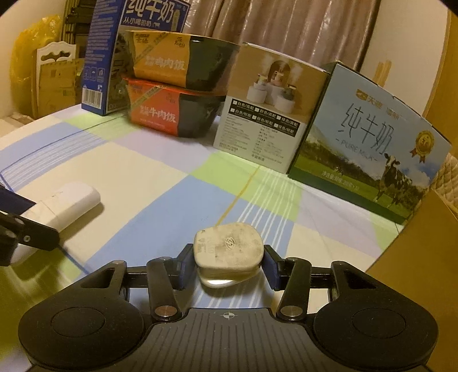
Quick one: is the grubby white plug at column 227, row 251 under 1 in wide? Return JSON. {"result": false}
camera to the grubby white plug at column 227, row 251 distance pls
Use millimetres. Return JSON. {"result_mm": 127}
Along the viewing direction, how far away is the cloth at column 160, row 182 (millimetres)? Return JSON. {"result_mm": 242}
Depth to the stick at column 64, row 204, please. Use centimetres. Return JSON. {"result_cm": 14.1}
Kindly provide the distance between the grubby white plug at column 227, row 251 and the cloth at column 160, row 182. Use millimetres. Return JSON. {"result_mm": 149}
